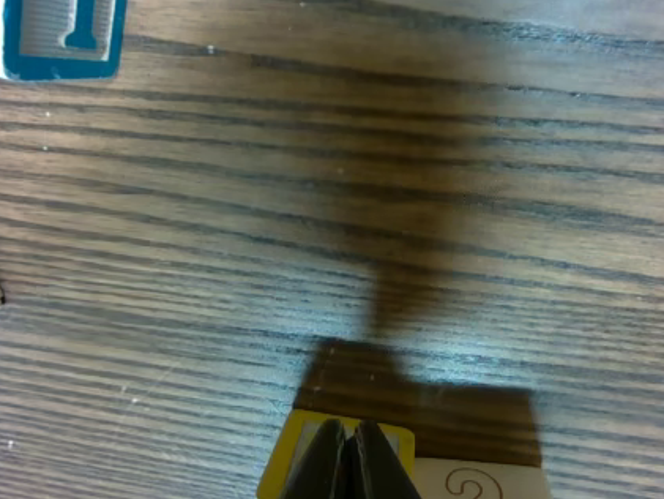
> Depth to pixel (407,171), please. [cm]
Estimated at 9.9 cm.
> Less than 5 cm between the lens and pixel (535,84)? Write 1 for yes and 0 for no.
0
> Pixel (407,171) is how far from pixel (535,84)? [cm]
My estimate is 2.7 cm.
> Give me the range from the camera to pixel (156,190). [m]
Somewhere near 0.109 m.
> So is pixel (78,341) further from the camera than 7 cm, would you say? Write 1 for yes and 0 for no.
1
